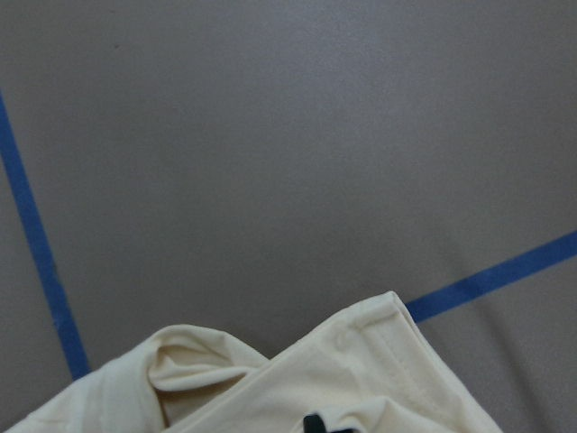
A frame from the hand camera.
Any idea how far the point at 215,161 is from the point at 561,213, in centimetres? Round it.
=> roughly 16 cm
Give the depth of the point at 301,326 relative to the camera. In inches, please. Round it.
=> roughly 7 in
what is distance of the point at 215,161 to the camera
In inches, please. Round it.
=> roughly 8 in
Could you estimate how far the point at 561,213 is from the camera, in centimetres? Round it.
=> roughly 19 cm
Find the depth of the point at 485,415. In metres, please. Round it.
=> roughly 0.17 m
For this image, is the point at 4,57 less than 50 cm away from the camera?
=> yes
